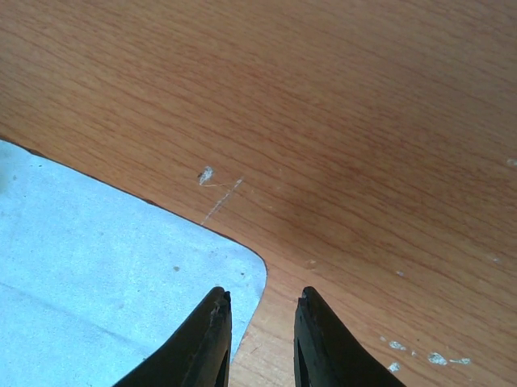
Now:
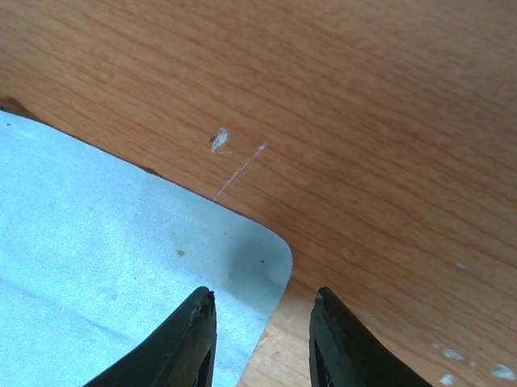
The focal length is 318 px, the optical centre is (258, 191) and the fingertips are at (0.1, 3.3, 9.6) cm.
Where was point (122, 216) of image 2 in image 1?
[128, 239]
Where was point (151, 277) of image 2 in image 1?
[152, 289]
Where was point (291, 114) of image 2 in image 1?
[261, 155]
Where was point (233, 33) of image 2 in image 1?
[215, 93]
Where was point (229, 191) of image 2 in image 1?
[213, 216]
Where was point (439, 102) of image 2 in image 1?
[375, 145]
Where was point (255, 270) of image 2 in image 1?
[237, 281]
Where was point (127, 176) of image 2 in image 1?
[131, 206]
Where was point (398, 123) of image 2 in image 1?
[345, 162]
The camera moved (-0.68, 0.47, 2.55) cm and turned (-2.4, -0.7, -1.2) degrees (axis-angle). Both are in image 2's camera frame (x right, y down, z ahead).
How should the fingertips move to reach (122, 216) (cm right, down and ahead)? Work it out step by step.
In image 1: (128, 239)
Lens distortion: small
With the camera's turn undone = (128, 239) rotated by (2.4, 0.7, 1.2) degrees = (132, 223)
Disparity in x = 132 - 122 = 10 px
Pixels from centre = 132 - 258 = -126 px
Depth = (focal length * move right - pixels from centre * move ahead) / disparity = (318 * (-0.68) - (-126) * 2.55) / 10 = (-216.24 - (-321.3)) / 10 = 105.06 / 10 = 10.5 cm
Right of the camera = (x - centre x) * depth / focal length = (122 - 258) * 10.5 / 318 = -4.5 cm
Down from the camera = (y - centre y) * depth / focal length = (216 - 191) * 10.5 / 318 = 0.8 cm
From the fingertips = (right, down, depth) - fingertips = (-4.5, 0.8, 10.5) - (0.1, 3.3, 9.6) = (-4.6, -2.5, 0.9) cm
Between the fingers? no
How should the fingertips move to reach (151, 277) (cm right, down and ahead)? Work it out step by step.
In image 1: (152, 289)
Lens distortion: small
With the camera's turn undone = (152, 289) rotated by (2.4, 0.7, 1.2) degrees = (156, 272)
Disparity in x = 156 - 151 = 5 px, too small to triangulate
Estimated depth ~ 11.1 cm
Right of the camera = (x - centre x) * depth / focal length = (151 - 258) * 11.1 / 318 = -3.7 cm
Down from the camera = (y - centre y) * depth / focal length = (277 - 191) * 11.1 / 318 = 3.0 cm
From the fingertips = (right, down, depth) - fingertips = (-3.7, 3.0, 11.1) - (0.1, 3.3, 9.6) = (-3.8, -0.3, 1.5) cm
Between the fingers? maybe
